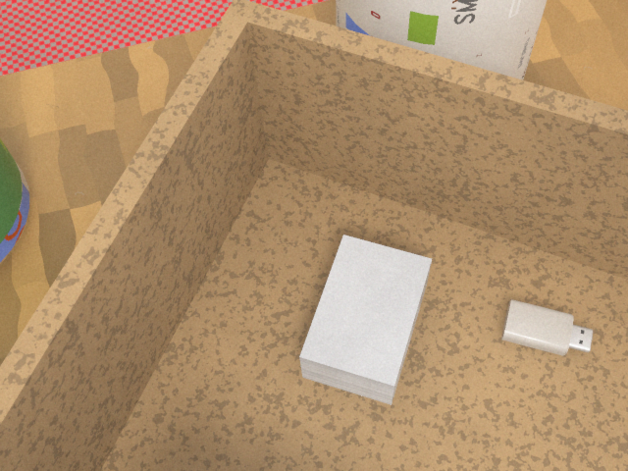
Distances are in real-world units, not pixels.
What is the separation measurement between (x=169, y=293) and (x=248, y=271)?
3.6cm

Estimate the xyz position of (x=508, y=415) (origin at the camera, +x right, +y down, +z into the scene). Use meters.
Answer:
(0.061, 0.057, 0.248)

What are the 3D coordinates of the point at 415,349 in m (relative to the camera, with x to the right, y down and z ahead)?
(0.033, 0.038, 0.260)

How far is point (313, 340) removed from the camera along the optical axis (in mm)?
242

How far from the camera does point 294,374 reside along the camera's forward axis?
0.257 meters

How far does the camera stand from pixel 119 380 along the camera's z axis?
23.5cm

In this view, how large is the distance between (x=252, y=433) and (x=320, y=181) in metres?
0.096

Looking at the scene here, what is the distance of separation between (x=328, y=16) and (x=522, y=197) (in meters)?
0.132

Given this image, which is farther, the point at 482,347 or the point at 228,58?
the point at 482,347

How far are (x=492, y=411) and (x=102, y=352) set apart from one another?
12.1 centimetres

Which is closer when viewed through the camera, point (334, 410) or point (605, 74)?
point (334, 410)

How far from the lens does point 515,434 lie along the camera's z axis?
245 mm

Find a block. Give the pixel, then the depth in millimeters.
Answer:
(365, 319), 245 millimeters

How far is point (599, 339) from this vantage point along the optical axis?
25.9 cm

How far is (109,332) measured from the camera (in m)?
0.217

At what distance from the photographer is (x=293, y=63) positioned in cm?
24.3

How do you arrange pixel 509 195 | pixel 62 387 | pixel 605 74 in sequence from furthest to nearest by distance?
pixel 605 74, pixel 509 195, pixel 62 387

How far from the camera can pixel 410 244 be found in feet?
0.914
